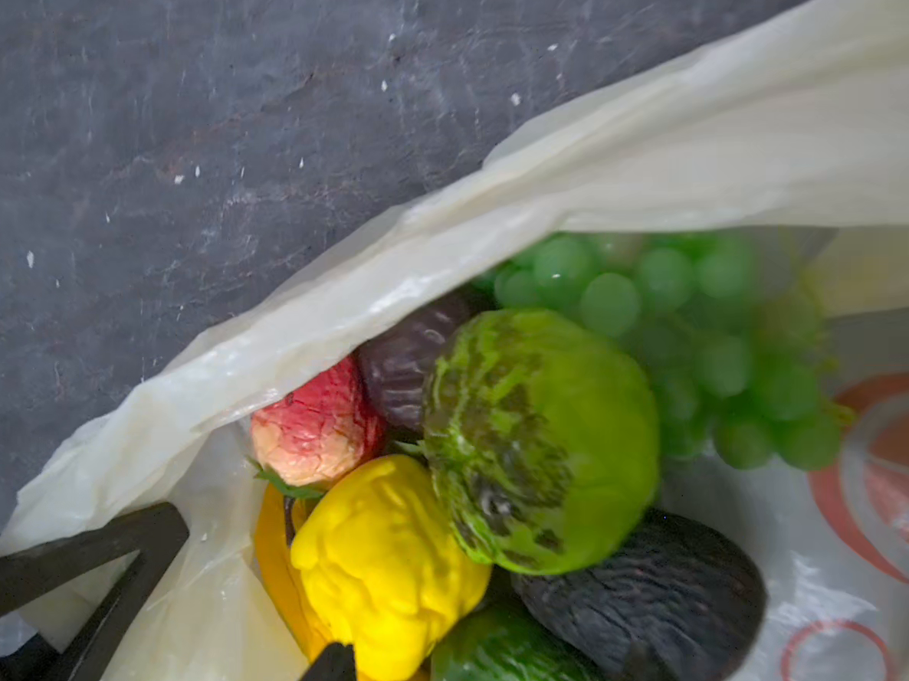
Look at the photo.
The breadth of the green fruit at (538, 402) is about 2.6 inches.
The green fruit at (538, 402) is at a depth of 5.0 inches.
